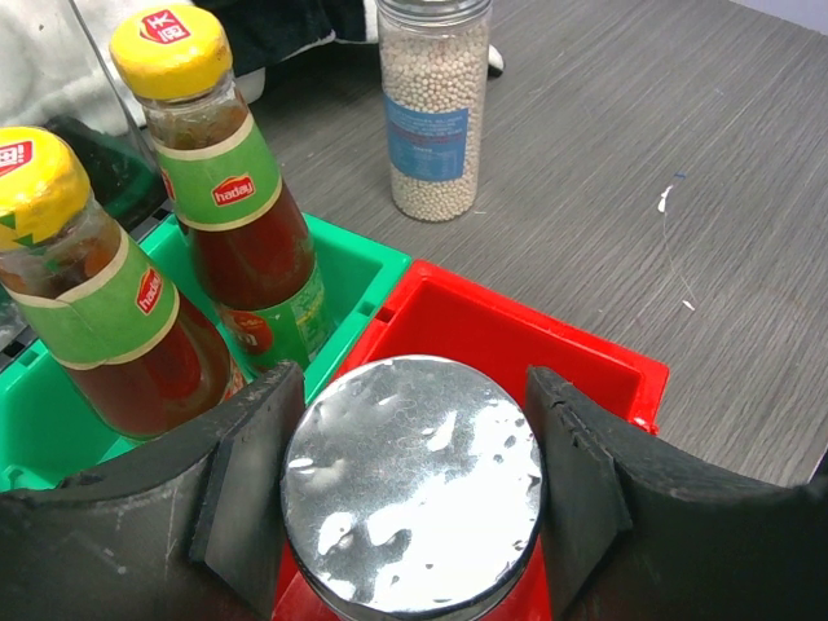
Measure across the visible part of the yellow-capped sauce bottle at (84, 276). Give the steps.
True size ≈ 3.6 cm
Edge pixels: (30, 323), (130, 238)
Apparent size = √((130 − 30)² + (323 − 238)²) = 131 px
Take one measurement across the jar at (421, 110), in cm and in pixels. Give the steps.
True size ≈ 5.4 cm
Edge pixels: (386, 110), (481, 110)
Apparent size = 481 − 386 = 95 px
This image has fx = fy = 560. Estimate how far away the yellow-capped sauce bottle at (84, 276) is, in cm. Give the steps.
Distance from the camera = focal length × true size ÷ apparent size = 560 × 3.6 ÷ 131 = 15.4 cm
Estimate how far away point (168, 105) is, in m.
0.167
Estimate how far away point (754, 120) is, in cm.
43.1
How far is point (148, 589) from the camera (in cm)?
6.5
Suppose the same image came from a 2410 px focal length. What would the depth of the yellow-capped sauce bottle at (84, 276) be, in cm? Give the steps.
Distance from the camera = focal length × true size ÷ apparent size = 2410 × 3.6 ÷ 131 = 66.2 cm
